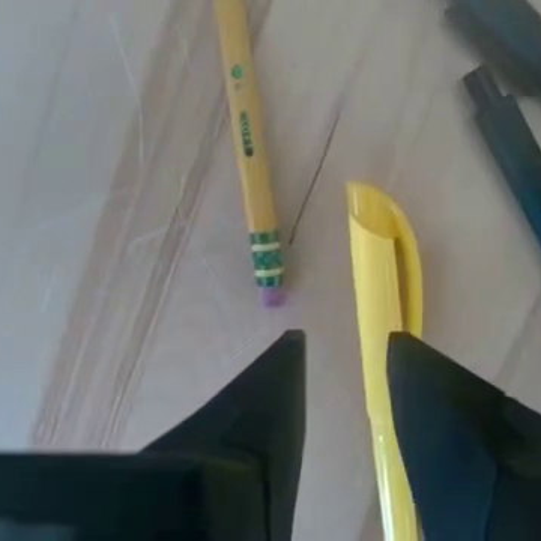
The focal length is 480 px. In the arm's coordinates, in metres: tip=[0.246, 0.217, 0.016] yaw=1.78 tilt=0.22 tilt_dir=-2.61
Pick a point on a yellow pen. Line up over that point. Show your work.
Yellow pen: at (380, 286)
Going straight down, the gripper lands at: (346, 329)
Error right in the picture ≈ 0.008 m
Error up in the picture ≈ 0.015 m
Picture right, in the arm's axes = (cos(yaw), sin(yaw)) = (cos(1.78), sin(1.78)) = (-0.208, 0.978)
Picture up, in the arm's axes = (-sin(yaw), cos(yaw)) = (-0.978, -0.208)
Move = error right · picture right + error up · picture up = 0.008 · (-0.208, 0.978) + 0.015 · (-0.978, -0.208) = (-0.016, 0.005) m
New position = tip + move = (0.246, 0.217) + (-0.016, 0.005) = (0.230, 0.222) m
Distance to move = √((-0.016)² + 0.005²) = 0.017 m
Lined up already (within 0.02 m)? 0.017 < 0.02, so yes
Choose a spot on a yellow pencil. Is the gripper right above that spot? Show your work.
Yellow pencil: at (245, 137)
Going straight down, the gripper lands at: (346, 329)
Error right in the picture ≈ -0.025 m
Error up in the picture ≈ 0.049 m
Picture right, in the arm's axes = (cos(yaw), sin(yaw)) = (cos(1.78), sin(1.78)) = (-0.208, 0.978)
Picture up, in the arm's axes = (-sin(yaw), cos(yaw)) = (-0.978, -0.208)
Move = error right · picture right + error up · picture up = -0.025 · (-0.208, 0.978) + 0.049 · (-0.978, -0.208) = (-0.043, -0.035) m
New position = tip + move = (0.246, 0.217) + (-0.043, -0.035) = (0.203, 0.182) m
Distance to move = √((-0.043)² + (-0.035)²) = 0.055 m
Lined up (within 0.02 m)? 0.055 ≥ 0.02, so no
